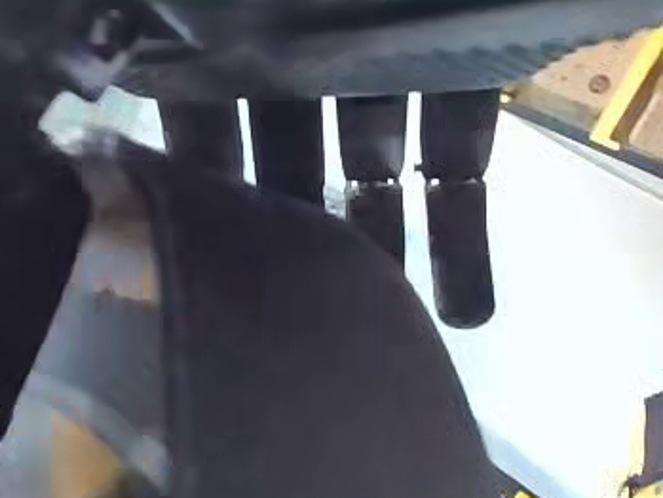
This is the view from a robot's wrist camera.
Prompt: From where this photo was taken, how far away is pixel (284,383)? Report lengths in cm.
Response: 6.6 cm

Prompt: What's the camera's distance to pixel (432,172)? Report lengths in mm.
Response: 132 mm

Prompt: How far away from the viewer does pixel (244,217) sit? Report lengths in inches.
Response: 2.8 in

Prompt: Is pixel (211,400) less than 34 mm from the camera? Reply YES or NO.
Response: NO

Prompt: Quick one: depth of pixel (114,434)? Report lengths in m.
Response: 0.063 m

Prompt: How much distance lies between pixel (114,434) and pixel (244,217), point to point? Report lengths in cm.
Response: 2.9 cm

